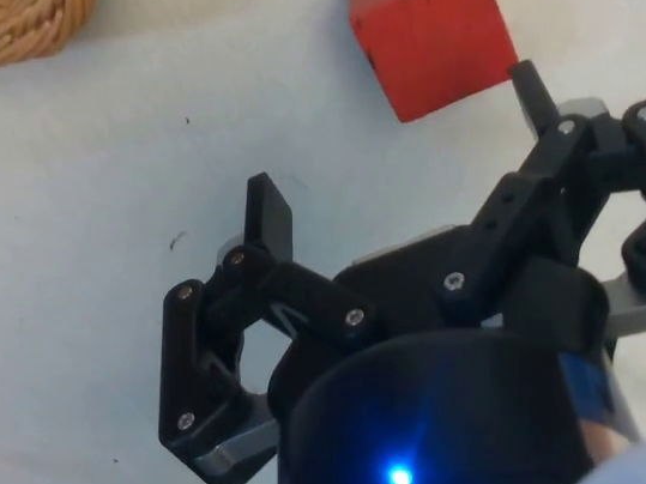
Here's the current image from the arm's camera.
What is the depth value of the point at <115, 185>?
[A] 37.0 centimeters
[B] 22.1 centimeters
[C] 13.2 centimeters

A

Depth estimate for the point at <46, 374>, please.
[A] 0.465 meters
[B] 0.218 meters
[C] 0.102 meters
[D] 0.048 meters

A

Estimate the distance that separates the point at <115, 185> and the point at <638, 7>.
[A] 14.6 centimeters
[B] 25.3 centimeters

B

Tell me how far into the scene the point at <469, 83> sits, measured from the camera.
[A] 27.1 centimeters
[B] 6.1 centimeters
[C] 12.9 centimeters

A

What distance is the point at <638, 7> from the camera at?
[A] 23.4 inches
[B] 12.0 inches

B

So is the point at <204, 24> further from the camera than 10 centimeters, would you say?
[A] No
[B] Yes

B

